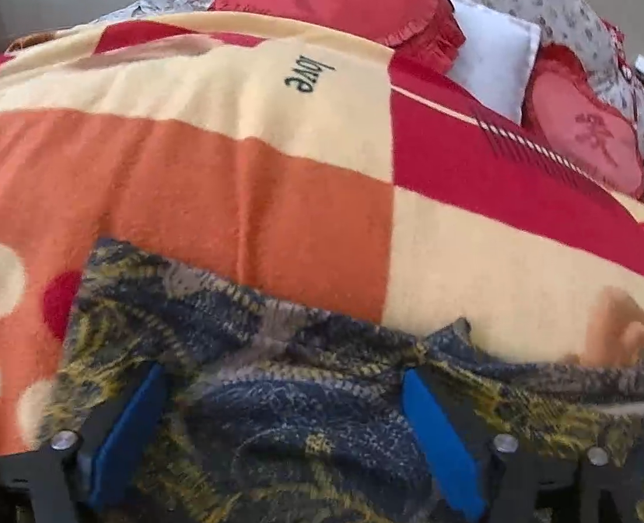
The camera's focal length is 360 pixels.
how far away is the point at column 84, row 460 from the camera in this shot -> 5.6 centimeters
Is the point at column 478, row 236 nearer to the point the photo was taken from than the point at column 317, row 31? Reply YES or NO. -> YES
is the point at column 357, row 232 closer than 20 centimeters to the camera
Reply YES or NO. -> YES
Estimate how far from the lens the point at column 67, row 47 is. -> 20.6 centimeters
